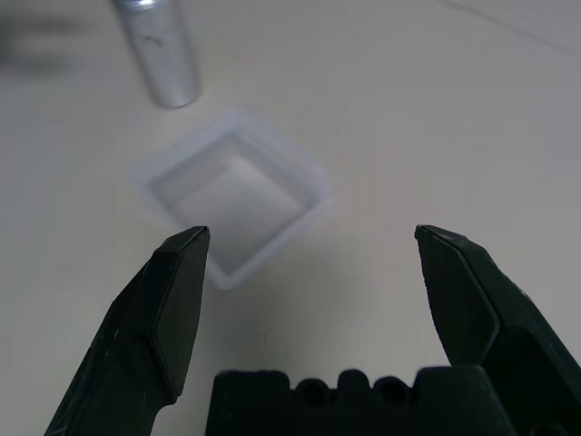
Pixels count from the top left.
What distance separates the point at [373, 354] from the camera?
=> ~210 millimetres
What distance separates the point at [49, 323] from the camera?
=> ~232 millimetres
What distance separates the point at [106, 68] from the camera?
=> ~406 millimetres
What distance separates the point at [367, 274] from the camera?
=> ~239 millimetres
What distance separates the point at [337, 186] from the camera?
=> ~283 millimetres
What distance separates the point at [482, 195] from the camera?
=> ~271 millimetres
